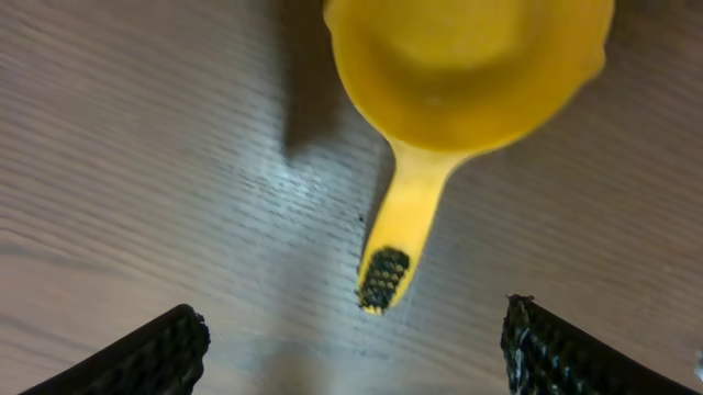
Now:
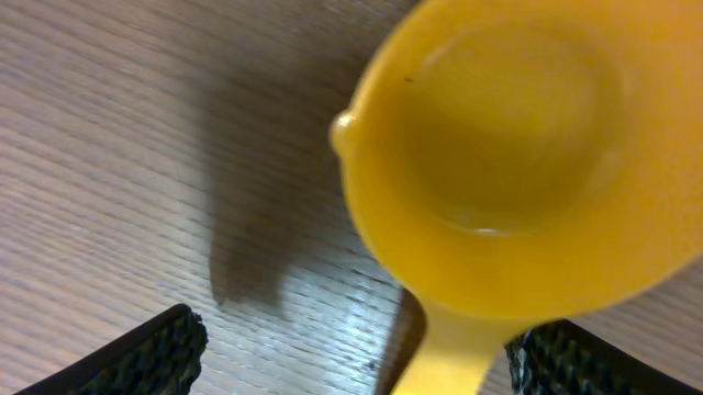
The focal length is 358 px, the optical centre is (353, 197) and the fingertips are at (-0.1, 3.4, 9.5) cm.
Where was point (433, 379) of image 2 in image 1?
[400, 209]
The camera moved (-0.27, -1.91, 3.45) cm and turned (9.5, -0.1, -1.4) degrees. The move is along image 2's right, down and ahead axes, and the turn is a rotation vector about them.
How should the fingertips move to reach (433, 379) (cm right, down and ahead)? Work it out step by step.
In image 1: (400, 209)
Lens distortion: small
With the camera's turn undone = (400, 209) rotated by (-9.5, 0.1, 1.4) degrees = (401, 271)
Parallax in y = 271 - 379 = -108 px
Pixels from centre = 271 - 197 = 74 px
Depth = (focal length * move down - pixels from centre * move ahead) / parallax = (358 * (-1.91) - 74 * 3.45) / (-108) = (-683.78 - 255.3) / (-108) = -939.08 / (-108) = 8.7 cm
Right of the camera = (x - centre x) * depth / focal length = (433 - 353) * 8.7 / 358 = 1.9 cm
Down from the camera = (y - centre y) * depth / focal length = (379 - 197) * 8.7 / 358 = 4.4 cm
From the fingertips = (right, down, depth) - fingertips = (1.9, 4.4, 8.7) - (-0.1, 3.4, 9.5) = (2.0, 1.0, -0.8) cm
Is that point where the fingertips would close? maybe
